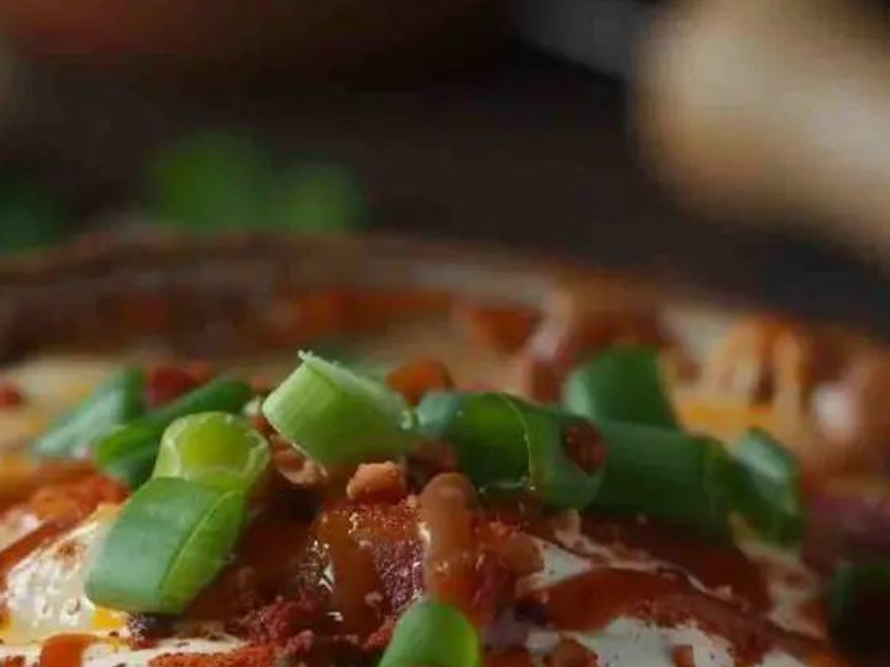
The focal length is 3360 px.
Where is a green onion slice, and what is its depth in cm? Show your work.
Pixel: (516, 445)
Opposite edges: (418, 405), (602, 479)
Size in the image = sqrt((602 - 418)**2 + (479 - 405)**2) = 198 px
Real size ~ 1.8 cm
Distance = focal length * real size / size in the image = 3360 * 1.8 / 198 = 30.5 cm
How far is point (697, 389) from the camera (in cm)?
37.7
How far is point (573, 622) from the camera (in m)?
0.298
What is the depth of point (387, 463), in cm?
30.0
